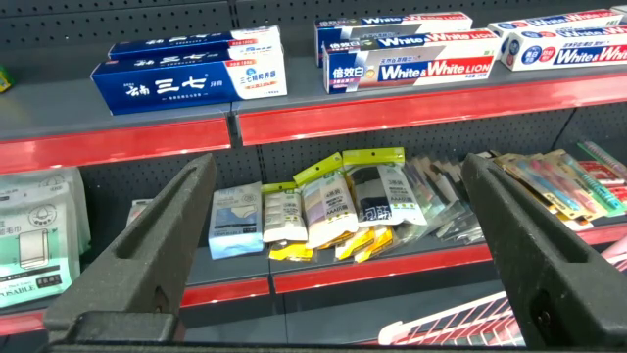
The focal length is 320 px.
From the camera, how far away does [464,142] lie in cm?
92.9

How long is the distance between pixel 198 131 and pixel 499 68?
432 mm

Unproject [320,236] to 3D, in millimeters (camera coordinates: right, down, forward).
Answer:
(23, 140, 728)

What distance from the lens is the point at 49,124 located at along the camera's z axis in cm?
39.7

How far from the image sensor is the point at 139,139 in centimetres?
39.3

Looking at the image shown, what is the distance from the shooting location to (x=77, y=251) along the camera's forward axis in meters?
0.727

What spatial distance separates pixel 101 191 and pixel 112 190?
27 mm

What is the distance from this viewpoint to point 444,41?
0.407 meters

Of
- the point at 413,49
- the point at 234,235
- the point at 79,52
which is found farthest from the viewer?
the point at 234,235

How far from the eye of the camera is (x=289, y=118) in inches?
16.01

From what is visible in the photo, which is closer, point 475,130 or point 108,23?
point 108,23

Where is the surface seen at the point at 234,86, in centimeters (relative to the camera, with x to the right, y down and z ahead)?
(-9.5, -10.9, 40.5)

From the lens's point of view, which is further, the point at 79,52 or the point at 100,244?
the point at 100,244

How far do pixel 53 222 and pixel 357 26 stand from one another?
73.1cm

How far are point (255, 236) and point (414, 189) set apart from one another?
0.414 metres

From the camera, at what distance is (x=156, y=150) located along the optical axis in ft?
1.316

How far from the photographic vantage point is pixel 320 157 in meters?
0.879

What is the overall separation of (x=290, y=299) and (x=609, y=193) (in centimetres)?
94.9

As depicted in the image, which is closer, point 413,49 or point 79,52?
point 413,49

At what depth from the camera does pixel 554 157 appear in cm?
89.9

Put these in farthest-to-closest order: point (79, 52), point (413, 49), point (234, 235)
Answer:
point (234, 235) > point (79, 52) > point (413, 49)

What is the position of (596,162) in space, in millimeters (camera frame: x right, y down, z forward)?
(799, -33, 900)

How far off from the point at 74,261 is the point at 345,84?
70.1cm
